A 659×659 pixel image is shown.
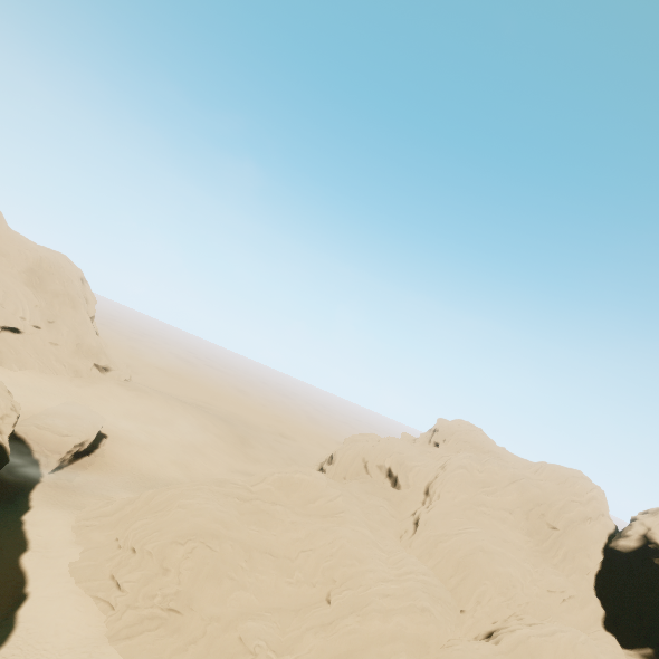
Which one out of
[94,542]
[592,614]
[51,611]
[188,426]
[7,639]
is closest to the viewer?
[7,639]

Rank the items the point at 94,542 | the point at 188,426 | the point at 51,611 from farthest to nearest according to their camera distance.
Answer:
the point at 188,426
the point at 94,542
the point at 51,611

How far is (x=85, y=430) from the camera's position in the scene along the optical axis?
158 feet

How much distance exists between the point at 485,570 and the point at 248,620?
2380 cm

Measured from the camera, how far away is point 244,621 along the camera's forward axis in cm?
2899

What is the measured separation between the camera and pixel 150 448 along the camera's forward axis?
57902mm

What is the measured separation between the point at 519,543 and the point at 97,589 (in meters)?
43.8

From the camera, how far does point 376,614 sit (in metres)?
29.2

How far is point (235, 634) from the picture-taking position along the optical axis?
93.7 feet

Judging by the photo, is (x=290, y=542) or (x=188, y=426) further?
(x=188, y=426)

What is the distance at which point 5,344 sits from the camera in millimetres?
59455

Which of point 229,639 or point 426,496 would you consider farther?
point 426,496

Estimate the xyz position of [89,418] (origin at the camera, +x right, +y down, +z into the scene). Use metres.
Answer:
(-33.08, 12.48, 50.29)

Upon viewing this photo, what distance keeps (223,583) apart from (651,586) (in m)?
42.9

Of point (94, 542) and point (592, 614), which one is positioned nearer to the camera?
point (94, 542)

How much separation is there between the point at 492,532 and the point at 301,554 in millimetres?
22737

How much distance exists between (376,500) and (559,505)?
23.5 metres

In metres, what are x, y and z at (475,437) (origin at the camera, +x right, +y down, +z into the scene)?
(24.96, 18.57, 60.02)

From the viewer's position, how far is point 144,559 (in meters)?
30.9

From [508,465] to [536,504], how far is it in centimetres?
605

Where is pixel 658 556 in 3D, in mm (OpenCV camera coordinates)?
(33974, 23549, 35633)

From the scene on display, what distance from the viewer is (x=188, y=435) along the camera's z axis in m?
67.4

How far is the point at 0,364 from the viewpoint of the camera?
188 feet
